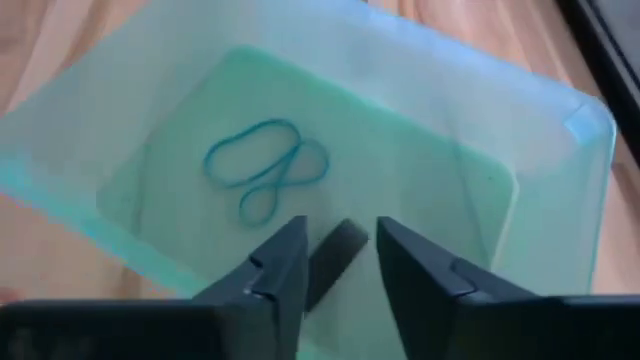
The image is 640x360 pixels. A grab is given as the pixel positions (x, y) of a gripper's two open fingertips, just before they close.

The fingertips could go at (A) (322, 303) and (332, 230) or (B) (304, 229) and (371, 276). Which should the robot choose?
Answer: B

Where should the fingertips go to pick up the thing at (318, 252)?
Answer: [[299, 241], [356, 289]]

